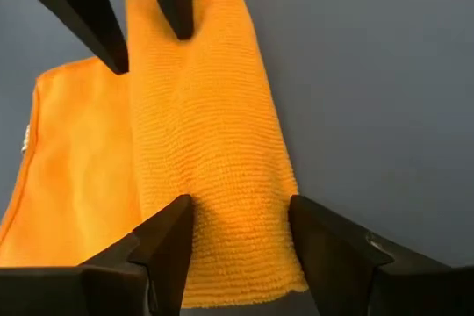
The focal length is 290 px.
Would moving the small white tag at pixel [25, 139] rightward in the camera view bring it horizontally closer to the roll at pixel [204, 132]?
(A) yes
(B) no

A

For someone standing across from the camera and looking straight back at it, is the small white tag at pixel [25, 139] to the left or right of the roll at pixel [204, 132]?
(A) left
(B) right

B

